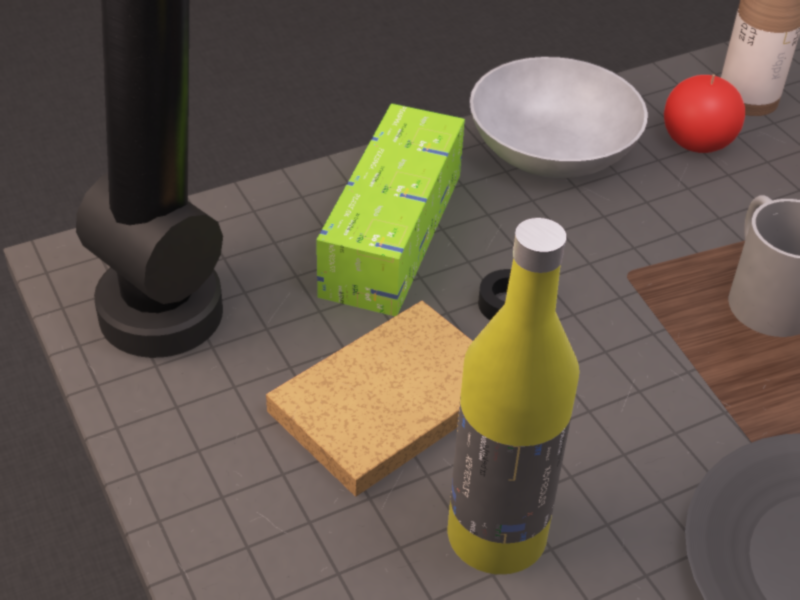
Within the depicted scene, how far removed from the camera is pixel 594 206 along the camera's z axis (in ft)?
4.019

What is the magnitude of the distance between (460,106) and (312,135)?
311 millimetres

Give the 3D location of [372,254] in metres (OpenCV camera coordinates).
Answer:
(-0.024, -0.039, 1.062)

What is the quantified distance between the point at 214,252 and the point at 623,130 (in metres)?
0.474

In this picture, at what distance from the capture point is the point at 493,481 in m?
0.842

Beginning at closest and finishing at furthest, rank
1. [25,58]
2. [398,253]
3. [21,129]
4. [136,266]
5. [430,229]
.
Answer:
[136,266], [398,253], [430,229], [21,129], [25,58]

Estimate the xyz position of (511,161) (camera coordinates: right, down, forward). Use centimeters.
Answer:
(11.0, -13.6, 121.8)

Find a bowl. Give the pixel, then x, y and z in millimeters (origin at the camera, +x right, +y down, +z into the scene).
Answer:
(557, 116), at (168, -196, 1319)

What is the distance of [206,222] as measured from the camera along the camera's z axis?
100.6cm

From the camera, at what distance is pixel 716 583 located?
89.9 centimetres

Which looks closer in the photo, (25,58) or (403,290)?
(403,290)

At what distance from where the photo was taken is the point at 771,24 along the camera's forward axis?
126.5 centimetres

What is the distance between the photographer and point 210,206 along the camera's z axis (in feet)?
3.959

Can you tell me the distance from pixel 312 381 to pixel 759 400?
378mm

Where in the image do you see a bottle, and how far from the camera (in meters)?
(514, 415), 0.791 meters

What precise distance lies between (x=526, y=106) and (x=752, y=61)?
240 millimetres

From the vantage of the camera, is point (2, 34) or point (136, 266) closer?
point (136, 266)

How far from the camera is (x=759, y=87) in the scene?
131.7 centimetres

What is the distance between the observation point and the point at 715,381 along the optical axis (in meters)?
1.061
